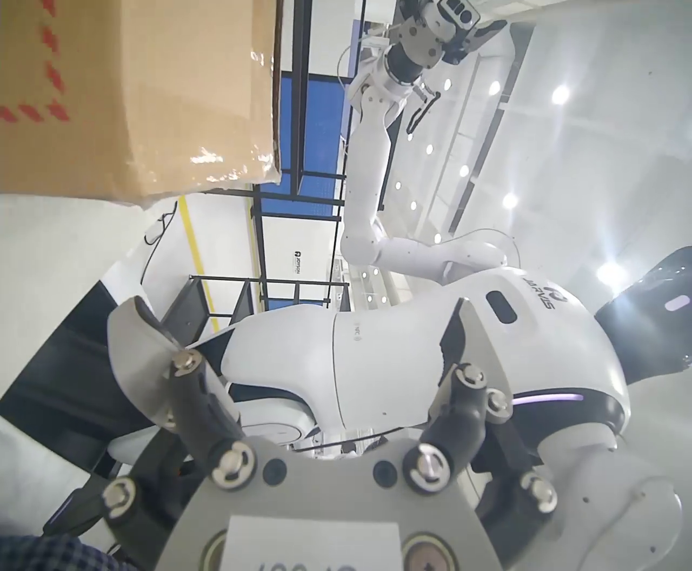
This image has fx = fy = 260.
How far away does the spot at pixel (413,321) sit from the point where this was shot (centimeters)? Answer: 42.7
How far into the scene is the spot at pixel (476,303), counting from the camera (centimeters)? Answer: 41.2
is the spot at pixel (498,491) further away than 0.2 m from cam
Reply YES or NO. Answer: NO.
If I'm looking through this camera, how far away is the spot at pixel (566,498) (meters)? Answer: 0.273
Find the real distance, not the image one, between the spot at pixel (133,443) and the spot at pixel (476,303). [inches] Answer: 28.6
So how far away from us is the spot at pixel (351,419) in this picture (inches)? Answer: 16.1
